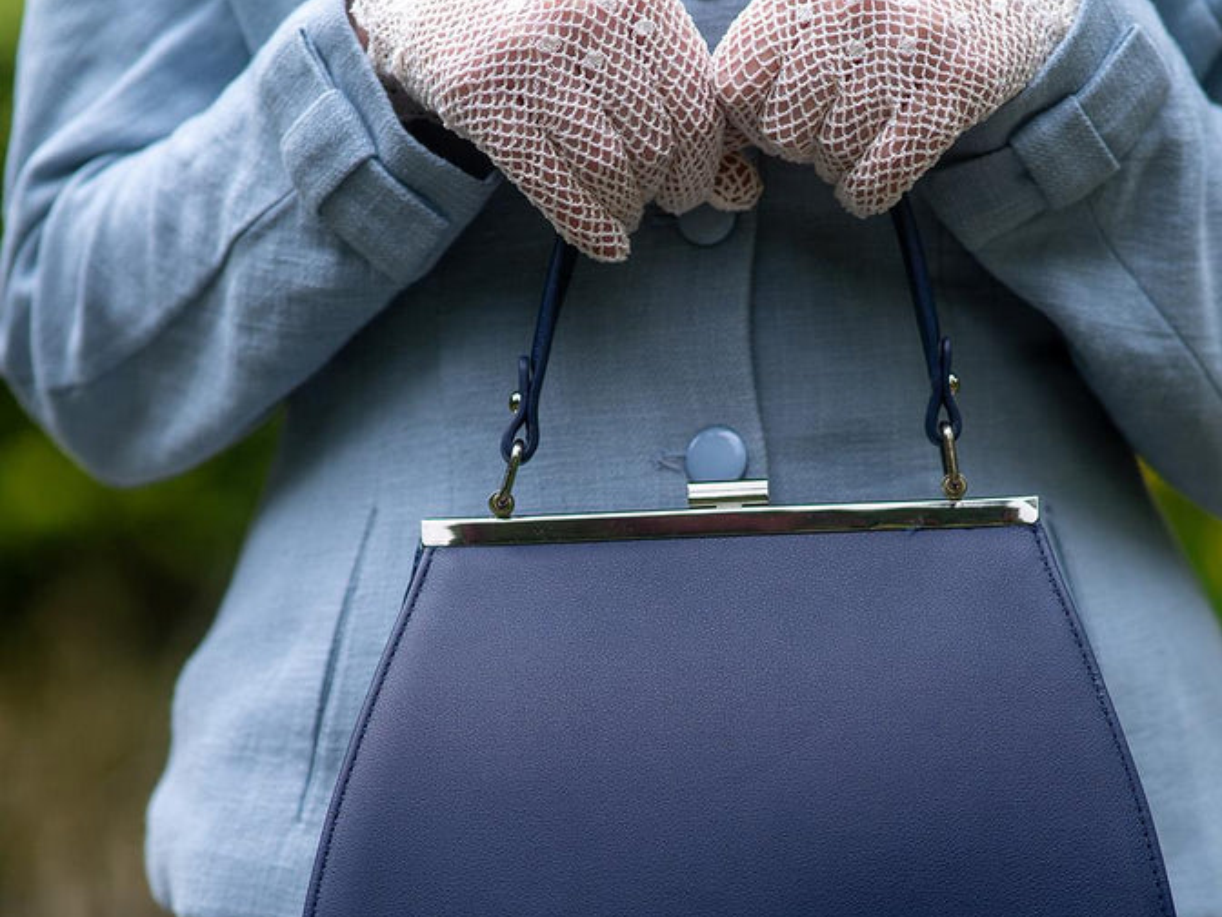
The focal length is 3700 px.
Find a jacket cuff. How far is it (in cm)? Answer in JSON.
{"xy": [1059, 110], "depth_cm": 108.5}
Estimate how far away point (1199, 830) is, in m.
1.160
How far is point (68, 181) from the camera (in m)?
1.210
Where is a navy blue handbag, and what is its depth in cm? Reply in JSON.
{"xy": [764, 899], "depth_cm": 100.4}
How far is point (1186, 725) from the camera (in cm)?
117.0
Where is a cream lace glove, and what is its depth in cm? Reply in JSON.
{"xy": [551, 70], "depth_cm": 103.4}
